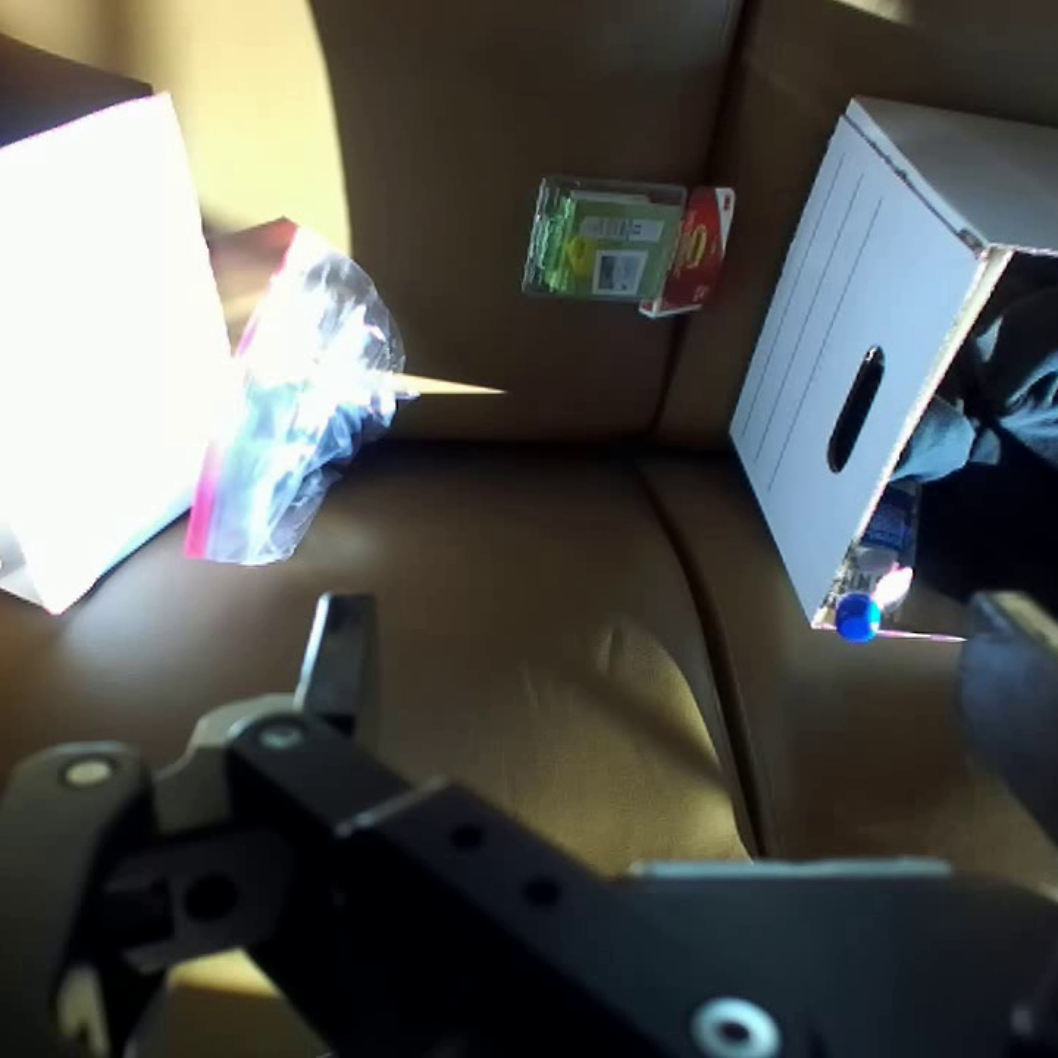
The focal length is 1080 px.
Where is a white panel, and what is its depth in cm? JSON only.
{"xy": [72, 337], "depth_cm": 72.6}
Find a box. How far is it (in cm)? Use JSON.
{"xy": [873, 281], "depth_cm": 81.3}
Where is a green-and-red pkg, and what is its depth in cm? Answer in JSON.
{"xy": [607, 244], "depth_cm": 90.3}
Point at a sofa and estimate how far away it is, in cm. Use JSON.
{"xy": [512, 661], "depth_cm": 82.0}
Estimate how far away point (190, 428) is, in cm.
85.0
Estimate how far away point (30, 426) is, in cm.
71.6
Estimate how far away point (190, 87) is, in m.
0.78
